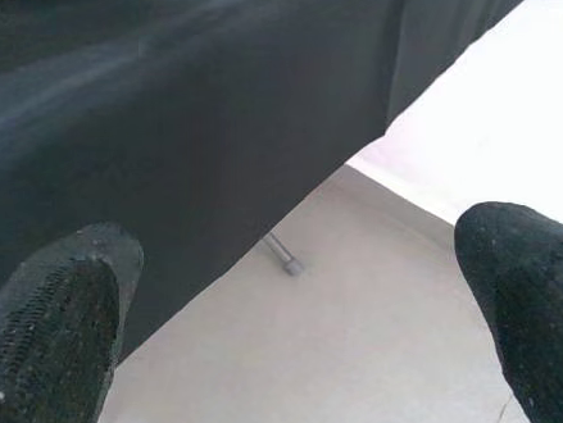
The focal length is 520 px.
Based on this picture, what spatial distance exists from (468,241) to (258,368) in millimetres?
798

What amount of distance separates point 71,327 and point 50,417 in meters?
0.011

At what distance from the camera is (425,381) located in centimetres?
87.5

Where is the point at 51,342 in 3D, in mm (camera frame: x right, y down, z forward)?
(-29, 17, 67)

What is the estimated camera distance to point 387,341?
904mm

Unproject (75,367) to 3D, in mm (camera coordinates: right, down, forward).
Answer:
(-28, 21, 71)

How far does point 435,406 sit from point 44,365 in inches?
34.83

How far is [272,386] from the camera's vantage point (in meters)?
0.844

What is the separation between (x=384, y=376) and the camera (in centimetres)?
87.0

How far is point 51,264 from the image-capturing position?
77 mm

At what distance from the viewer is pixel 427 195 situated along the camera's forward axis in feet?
3.181

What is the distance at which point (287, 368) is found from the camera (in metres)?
0.860

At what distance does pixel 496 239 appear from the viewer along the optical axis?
90mm

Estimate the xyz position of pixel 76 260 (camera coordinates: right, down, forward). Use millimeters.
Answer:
(-31, 7, 78)

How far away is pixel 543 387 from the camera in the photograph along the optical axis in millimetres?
77

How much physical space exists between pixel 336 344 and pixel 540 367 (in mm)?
837

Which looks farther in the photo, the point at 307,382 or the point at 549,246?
the point at 307,382
